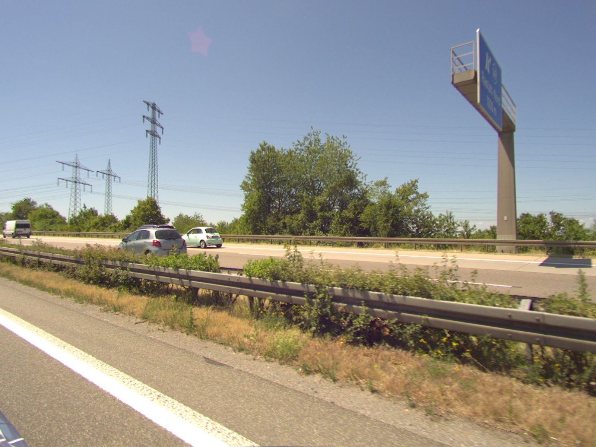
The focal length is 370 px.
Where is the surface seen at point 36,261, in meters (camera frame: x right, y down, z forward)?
(-9.03, 1.27, 12.42)

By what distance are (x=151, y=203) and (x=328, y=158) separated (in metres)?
29.3

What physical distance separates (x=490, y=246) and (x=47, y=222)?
74.7 metres

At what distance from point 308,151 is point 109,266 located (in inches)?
1030

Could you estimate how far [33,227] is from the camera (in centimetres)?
4933

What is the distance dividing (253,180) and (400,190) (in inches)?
633

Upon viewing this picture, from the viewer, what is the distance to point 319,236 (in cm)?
3085

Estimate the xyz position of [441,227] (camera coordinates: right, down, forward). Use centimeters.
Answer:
(1012, 27, 2676)

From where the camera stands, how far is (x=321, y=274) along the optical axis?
11914mm

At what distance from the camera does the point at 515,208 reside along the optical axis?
2062 cm

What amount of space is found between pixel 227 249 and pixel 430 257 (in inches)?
390

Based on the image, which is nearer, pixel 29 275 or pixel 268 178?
pixel 29 275

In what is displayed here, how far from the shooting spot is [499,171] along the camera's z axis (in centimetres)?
2105

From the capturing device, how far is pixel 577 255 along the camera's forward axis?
17.7 m

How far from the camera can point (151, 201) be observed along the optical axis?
49.8 m

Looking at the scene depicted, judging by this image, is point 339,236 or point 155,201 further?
point 155,201

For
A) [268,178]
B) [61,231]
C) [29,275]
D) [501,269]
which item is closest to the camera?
[29,275]

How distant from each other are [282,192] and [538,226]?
22426mm

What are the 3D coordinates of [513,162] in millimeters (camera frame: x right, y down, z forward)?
(11641, -3198, 20718)

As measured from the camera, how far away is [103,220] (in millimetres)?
57967

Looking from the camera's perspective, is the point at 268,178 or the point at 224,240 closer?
the point at 224,240

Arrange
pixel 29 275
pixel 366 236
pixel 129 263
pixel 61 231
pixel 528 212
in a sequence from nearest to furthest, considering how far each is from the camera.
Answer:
1. pixel 129 263
2. pixel 29 275
3. pixel 528 212
4. pixel 366 236
5. pixel 61 231

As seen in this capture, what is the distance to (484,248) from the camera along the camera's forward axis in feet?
79.7
